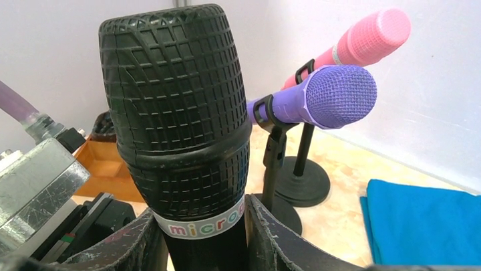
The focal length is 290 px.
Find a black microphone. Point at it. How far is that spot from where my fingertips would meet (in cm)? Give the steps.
Where the fingertips would meet: at (209, 202), depth ~ 14.9 cm
Black microphone: at (174, 89), depth ~ 6.9 cm
Forward = object depth - fingertip depth = 6.9 - 14.9 = -8.0 cm
Right of the fingertips ~ -0.6 cm
Down from the fingertips ~ -3.8 cm
Distance = sqrt(forward**2 + right**2 + down**2) = sqrt((-8.0)**2 + (-0.6)**2 + (-3.8)**2) = 8.9 cm
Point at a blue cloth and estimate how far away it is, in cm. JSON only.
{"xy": [432, 227], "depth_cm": 39.7}
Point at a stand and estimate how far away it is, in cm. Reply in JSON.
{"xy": [282, 211], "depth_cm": 42.1}
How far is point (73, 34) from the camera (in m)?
0.551
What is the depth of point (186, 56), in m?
0.066
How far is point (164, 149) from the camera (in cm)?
7.6
